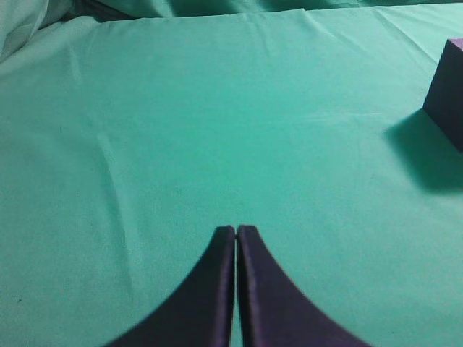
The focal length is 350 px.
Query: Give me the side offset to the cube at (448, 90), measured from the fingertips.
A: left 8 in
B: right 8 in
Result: B
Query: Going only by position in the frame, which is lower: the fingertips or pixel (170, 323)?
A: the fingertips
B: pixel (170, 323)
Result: B
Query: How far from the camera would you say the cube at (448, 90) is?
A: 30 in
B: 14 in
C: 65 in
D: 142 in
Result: B
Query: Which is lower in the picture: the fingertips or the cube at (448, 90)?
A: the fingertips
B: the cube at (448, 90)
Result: A
